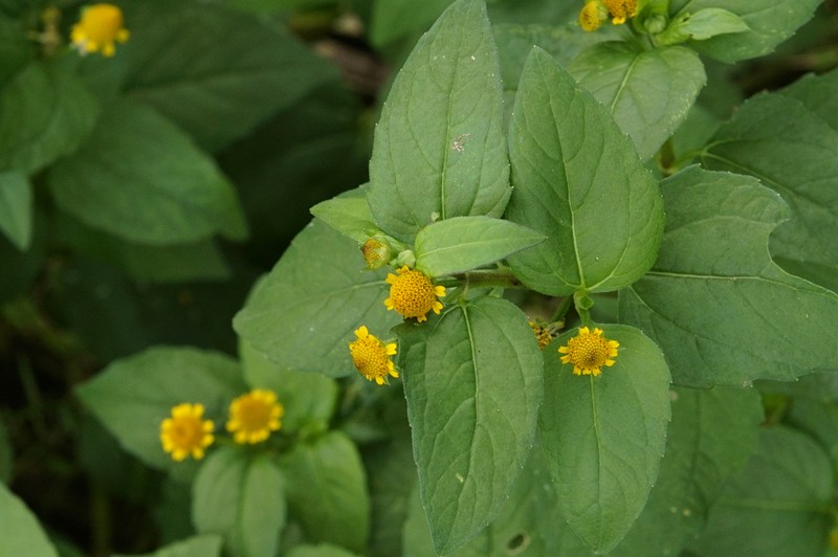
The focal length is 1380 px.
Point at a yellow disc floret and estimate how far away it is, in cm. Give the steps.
Pixel: (373, 356)
Opposite edges: (355, 331), (387, 381)
Span in pixels = sqrt((387 - 355)**2 + (381 - 331)**2) = 59 px
Actual span ~ 1.0 cm
Depth = focal length * actual span / span in pixels = 1380 * 1.0 / 59 = 23.4 cm
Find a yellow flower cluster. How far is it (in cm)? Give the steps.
Pixel: (239, 424)
Opposite edges: (160, 440), (284, 408)
Span in pixels = sqrt((284 - 160)**2 + (440 - 408)**2) = 128 px
Actual span ~ 3.0 cm
Depth = focal length * actual span / span in pixels = 1380 * 3.0 / 128 = 32.3 cm
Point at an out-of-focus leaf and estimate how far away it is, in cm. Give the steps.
Pixel: (158, 393)
Opposite edges: (93, 414), (238, 370)
Span in pixels = sqrt((238 - 93)**2 + (414 - 370)**2) = 152 px
Actual span ~ 3.8 cm
Depth = focal length * actual span / span in pixels = 1380 * 3.8 / 152 = 34.5 cm
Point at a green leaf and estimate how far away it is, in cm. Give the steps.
Pixel: (577, 188)
Opposite edges: (537, 48), (607, 289)
Span in pixels = sqrt((607 - 537)**2 + (289 - 48)**2) = 251 px
Actual span ~ 4.4 cm
Depth = focal length * actual span / span in pixels = 1380 * 4.4 / 251 = 24.2 cm
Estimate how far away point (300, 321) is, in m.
0.268
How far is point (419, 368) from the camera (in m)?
0.238
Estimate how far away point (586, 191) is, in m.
0.242
